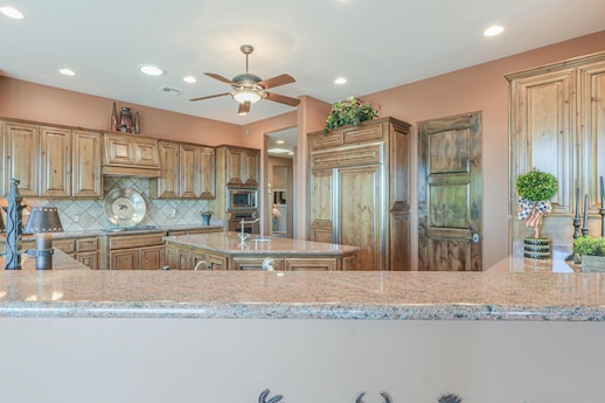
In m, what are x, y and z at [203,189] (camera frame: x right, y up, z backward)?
(-1.75, 0.21, -5.64)

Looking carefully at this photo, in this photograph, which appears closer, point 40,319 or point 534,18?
point 40,319

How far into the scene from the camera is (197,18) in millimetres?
2677

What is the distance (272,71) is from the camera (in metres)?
3.84

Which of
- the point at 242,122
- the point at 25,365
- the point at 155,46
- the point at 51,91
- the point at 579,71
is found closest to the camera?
the point at 25,365

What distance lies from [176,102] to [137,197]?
166cm

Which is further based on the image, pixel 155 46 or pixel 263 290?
pixel 155 46

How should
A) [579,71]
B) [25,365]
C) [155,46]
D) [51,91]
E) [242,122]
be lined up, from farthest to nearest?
[242,122] → [51,91] → [155,46] → [579,71] → [25,365]

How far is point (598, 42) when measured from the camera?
3.16 meters

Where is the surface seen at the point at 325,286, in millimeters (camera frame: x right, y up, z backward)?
(54, -211, -818)

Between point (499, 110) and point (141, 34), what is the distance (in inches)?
147

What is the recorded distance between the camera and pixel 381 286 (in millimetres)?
828

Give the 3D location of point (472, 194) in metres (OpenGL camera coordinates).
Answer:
(1.93, 0.08, -3.88)

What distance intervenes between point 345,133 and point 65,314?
4.02m

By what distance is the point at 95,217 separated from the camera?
4.66m

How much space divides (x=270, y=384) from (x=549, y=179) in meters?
2.59

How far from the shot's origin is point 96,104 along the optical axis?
4559 mm

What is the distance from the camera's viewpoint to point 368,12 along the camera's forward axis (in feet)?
8.84

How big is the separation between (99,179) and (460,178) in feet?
15.4

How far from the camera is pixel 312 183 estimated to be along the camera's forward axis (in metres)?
4.73

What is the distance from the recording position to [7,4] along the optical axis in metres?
2.38

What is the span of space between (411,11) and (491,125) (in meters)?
1.73

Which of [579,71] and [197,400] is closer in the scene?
[197,400]
